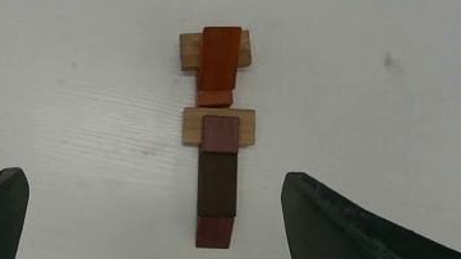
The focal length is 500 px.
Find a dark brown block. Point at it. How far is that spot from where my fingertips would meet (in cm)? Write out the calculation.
Where the fingertips would meet: at (154, 181), depth ≈ 14.9 cm
Dark brown block: at (219, 167), depth ≈ 41.5 cm
Ahead = object depth - fingertip depth = 41.5 - 14.9 = 26.6 cm
Right of the fingertips ≈ 4.4 cm
Down from the fingertips ≈ 1.9 cm
Distance = √(ahead² + right² + down²) = √(26.6² + 4.4² + 1.9²) = 27.0 cm
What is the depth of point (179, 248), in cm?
43.4
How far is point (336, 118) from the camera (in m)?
0.451
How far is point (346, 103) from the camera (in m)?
0.453
